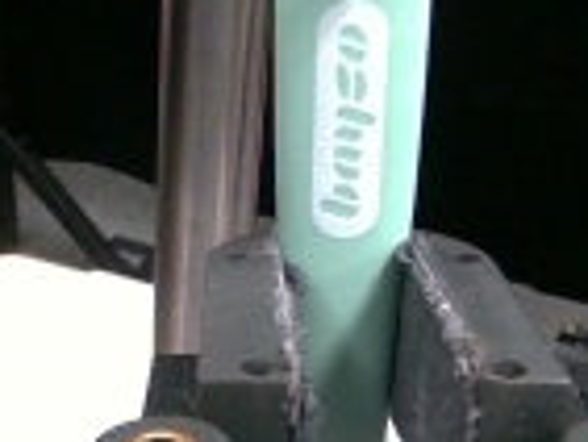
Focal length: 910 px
- Check whether the camera can see a mint-green utensil handle. (Y/N)
- Y
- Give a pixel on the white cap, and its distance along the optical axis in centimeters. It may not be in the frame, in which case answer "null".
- null
